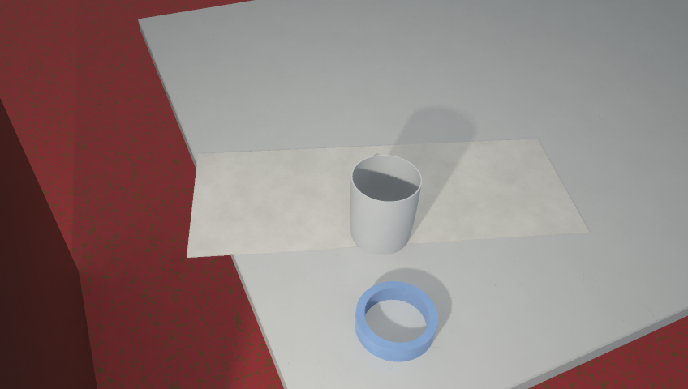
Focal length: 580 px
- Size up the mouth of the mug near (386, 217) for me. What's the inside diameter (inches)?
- 3.4 inches
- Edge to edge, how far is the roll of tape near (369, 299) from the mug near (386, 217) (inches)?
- 2.3 inches
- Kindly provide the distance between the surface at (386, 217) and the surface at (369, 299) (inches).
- 4.0 inches
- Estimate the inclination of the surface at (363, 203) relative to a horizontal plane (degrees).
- 90 degrees
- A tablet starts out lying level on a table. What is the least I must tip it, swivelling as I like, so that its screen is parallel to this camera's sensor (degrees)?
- 46 degrees
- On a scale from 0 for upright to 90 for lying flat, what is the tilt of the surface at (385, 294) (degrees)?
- 0 degrees
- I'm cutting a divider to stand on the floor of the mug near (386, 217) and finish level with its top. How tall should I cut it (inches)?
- 3.9 inches
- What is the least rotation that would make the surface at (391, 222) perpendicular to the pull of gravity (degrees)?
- 89 degrees
